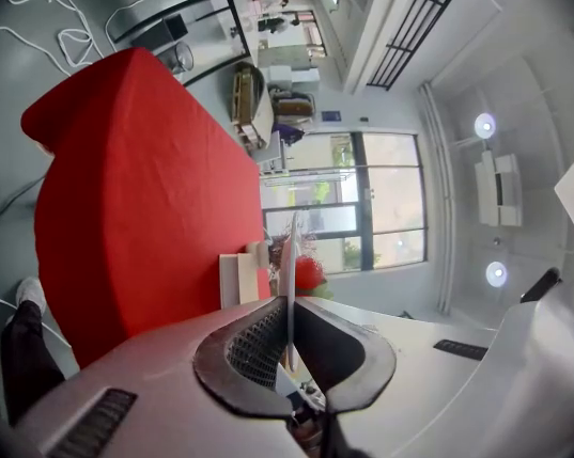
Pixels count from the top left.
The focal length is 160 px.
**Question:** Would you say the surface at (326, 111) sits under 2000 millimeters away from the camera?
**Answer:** No

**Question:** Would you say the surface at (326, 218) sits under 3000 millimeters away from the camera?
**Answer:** No

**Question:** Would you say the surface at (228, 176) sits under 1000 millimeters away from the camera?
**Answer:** Yes

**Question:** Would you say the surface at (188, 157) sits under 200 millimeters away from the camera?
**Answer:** No

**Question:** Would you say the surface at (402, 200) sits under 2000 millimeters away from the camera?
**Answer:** No

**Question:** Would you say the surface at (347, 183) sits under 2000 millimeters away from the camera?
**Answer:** No

